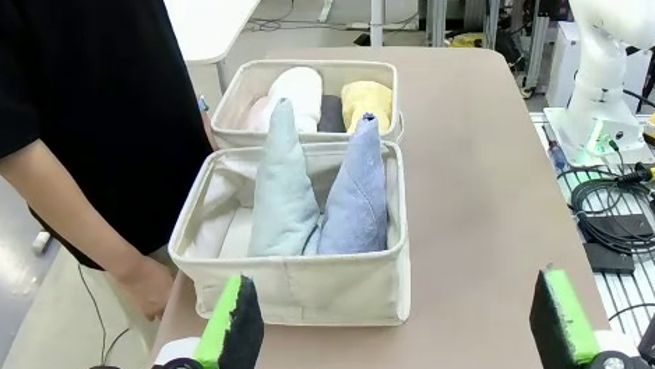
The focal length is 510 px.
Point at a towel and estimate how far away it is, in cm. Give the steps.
Pixel: (362, 97)
Edges: (342, 107), (391, 107)
Apparent size = 391 - 342 = 49 px
Physical size ≈ 8.3 cm
Distance from the camera = focal length * physical size / apparent size = 510 * 8.3 / 49 = 86.4 cm
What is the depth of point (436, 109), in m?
1.017
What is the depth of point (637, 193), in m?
1.020
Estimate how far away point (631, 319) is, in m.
0.773
